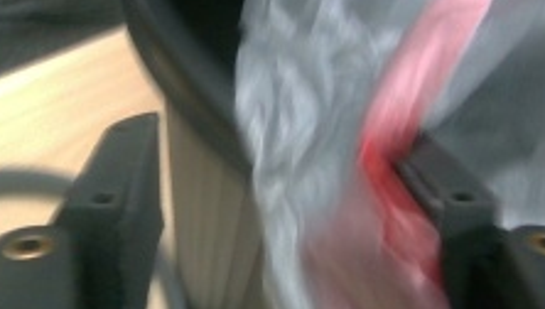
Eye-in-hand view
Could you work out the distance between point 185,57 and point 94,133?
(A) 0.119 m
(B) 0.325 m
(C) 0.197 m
B
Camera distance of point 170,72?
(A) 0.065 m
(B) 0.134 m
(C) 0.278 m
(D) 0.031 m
B
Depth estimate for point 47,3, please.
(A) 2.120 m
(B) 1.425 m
B
